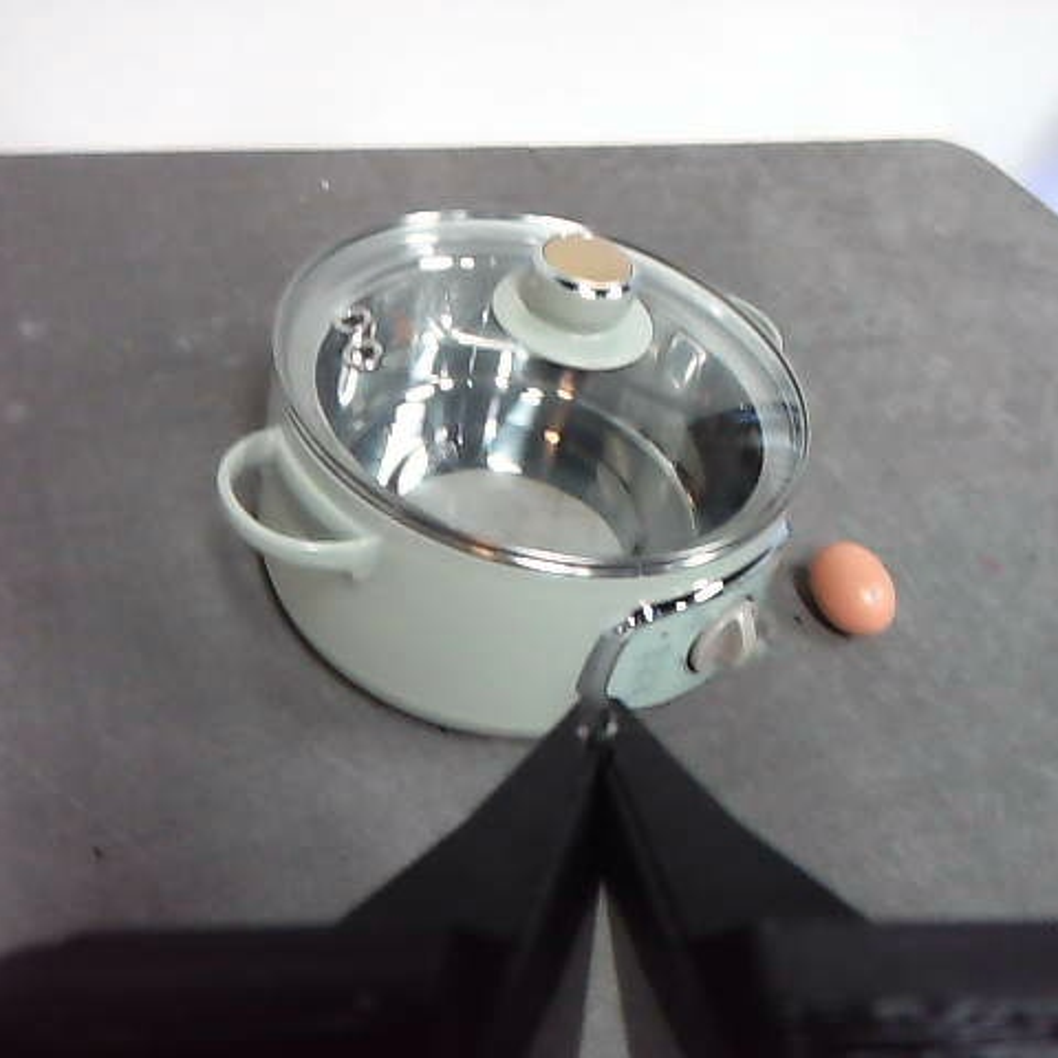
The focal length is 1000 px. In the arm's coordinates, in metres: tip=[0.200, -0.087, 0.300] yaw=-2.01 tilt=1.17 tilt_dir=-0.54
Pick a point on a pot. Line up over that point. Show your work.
Pot: at (472, 596)
Spot straight below the gripper: below the image
Error right in the image ≈ -0.009 m
Error up in the image ≈ 0.172 m
Image right, in the arm's axes = (cos(yaw), sin(yaw)) = (cos(-2.01), sin(-2.01)) = (-0.425, -0.905)
Image up, in the arm's axes = (-sin(yaw), cos(yaw)) = (0.905, -0.425)
Move = error right · image right + error up · image up = -0.009 · (-0.425, -0.905) + 0.172 · (0.905, -0.425) = (0.159, -0.065) m
New position = tip + move = (0.200, -0.087) + (0.159, -0.065) = (0.359, -0.152) m
Distance to move = √(0.159² + (-0.065)²) = 0.172 m
Lined up to begin with (within 0.02 m)? 0.172 ≥ 0.02, so no
